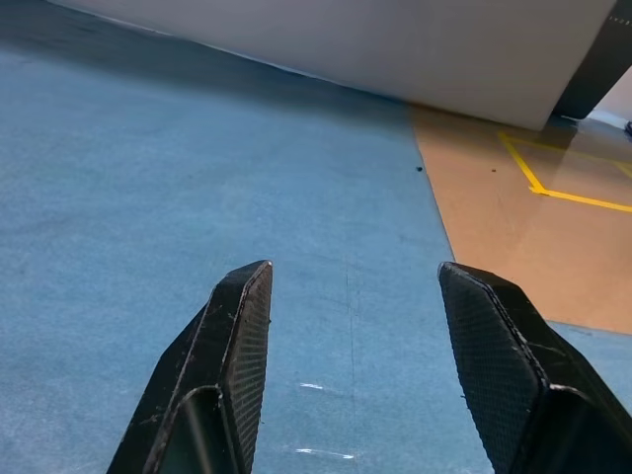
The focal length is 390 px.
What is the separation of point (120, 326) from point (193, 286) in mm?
39

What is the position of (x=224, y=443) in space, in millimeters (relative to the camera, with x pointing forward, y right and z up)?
(65, -15, -34)

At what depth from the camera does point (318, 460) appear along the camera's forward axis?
14.7cm

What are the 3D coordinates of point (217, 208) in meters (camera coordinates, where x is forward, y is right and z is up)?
(0.256, -0.062, 0.020)

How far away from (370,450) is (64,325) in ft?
0.460

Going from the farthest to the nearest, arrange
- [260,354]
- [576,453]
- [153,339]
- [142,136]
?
[142,136] > [153,339] > [260,354] > [576,453]

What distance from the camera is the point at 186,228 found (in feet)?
0.769

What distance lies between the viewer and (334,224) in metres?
0.269

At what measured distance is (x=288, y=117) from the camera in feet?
1.312

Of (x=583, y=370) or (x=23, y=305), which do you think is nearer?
(x=583, y=370)

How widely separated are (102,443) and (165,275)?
85 millimetres

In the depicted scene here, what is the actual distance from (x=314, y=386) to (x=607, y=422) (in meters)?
0.128

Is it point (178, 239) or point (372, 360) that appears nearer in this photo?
point (372, 360)

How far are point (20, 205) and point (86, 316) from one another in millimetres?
96

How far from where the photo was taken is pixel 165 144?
0.307 metres

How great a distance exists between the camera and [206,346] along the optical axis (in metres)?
0.068

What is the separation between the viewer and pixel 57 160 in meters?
0.262

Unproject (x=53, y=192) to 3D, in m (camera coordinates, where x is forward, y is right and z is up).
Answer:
(0.236, -0.158, 0.029)

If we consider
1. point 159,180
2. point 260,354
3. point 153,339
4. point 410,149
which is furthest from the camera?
point 410,149

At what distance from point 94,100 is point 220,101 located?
0.376 ft

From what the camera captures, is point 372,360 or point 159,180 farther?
point 159,180

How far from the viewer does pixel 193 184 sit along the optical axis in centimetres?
27.2

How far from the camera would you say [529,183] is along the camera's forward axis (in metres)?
0.398
